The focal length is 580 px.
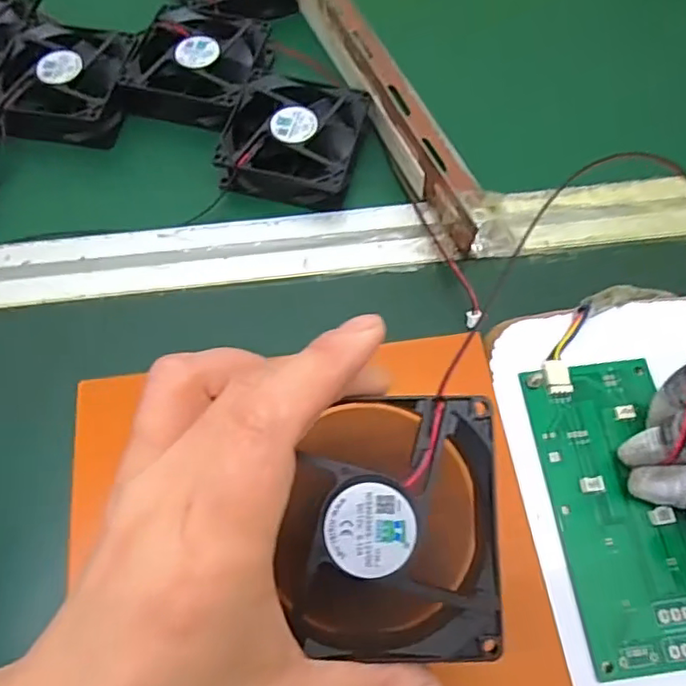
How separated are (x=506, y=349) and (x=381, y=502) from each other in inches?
5.75

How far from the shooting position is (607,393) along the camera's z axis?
0.939ft

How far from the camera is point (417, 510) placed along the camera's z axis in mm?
182

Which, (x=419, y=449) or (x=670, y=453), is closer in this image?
(x=419, y=449)

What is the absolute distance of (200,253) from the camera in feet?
1.12

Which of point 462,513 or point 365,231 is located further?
point 365,231

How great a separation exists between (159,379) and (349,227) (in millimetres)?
212

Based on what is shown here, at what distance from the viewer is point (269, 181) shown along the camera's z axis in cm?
34.8

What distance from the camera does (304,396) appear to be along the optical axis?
14.6cm

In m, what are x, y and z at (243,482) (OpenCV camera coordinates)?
(-0.024, 0.033, 0.138)

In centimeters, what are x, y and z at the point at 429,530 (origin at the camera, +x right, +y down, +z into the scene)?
(3.0, 6.4, 20.1)

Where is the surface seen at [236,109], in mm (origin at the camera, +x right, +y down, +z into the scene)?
(-66, -145, 362)

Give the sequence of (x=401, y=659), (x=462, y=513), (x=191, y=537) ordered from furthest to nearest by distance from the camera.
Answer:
1. (x=462, y=513)
2. (x=401, y=659)
3. (x=191, y=537)

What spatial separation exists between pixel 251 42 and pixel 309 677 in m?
0.38

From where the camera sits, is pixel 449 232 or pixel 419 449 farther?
pixel 449 232

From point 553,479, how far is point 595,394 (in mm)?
48

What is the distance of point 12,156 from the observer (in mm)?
379

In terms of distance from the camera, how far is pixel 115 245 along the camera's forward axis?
0.34 metres

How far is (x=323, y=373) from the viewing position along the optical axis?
0.495 feet

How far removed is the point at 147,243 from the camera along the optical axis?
0.34 m

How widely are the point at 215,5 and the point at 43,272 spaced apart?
0.22 metres

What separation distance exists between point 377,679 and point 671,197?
0.33m

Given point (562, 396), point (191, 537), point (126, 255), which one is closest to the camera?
point (191, 537)
